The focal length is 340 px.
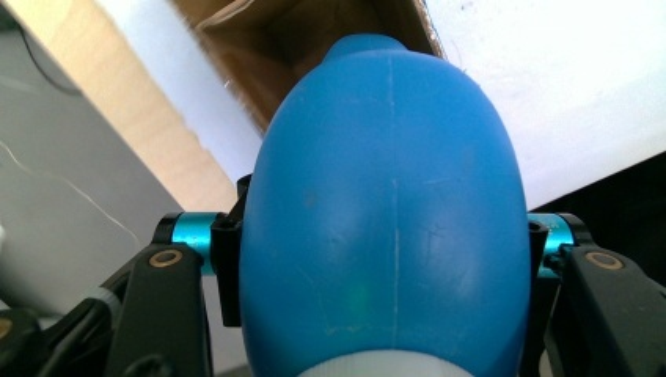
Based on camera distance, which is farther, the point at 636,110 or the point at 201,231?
the point at 636,110

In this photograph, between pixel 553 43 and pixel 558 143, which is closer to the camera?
pixel 553 43

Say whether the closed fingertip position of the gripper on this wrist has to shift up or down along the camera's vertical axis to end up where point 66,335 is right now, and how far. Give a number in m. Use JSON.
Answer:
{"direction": "down", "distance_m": 0.020}

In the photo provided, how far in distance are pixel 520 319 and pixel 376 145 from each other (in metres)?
0.045

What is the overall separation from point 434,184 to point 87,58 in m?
0.389

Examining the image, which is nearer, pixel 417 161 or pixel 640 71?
pixel 417 161

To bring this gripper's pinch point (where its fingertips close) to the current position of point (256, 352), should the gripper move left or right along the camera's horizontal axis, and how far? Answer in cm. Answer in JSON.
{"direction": "left", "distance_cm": 2.5}

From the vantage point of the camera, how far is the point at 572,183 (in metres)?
0.359

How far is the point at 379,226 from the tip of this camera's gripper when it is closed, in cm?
5.0

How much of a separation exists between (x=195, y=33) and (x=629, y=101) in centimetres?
38.2

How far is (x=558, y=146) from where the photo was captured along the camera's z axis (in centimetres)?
34.3

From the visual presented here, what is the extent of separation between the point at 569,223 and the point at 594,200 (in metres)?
0.442

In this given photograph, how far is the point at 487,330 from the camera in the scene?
63 mm

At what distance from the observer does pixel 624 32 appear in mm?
298

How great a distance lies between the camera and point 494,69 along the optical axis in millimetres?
315

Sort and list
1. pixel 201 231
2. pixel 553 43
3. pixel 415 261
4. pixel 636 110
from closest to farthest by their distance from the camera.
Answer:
pixel 415 261 < pixel 201 231 < pixel 553 43 < pixel 636 110

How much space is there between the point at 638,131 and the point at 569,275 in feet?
1.213

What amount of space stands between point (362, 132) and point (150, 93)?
34.0 centimetres

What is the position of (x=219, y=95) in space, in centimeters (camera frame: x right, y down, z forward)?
(-11.3, -9.3, 33.7)

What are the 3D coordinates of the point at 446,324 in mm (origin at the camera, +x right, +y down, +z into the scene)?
(20, 24, 61)

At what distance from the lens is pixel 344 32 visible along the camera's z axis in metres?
0.303

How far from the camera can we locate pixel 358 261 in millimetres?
63

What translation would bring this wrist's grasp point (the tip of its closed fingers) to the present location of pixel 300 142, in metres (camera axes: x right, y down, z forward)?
(-0.016, -0.017, -0.042)

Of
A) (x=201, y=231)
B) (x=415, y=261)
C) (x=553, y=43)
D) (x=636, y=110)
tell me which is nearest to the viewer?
(x=415, y=261)

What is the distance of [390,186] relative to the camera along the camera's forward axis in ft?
0.215

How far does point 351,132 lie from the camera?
0.070m

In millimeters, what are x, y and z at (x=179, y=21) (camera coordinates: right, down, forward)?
(-141, -154, 310)
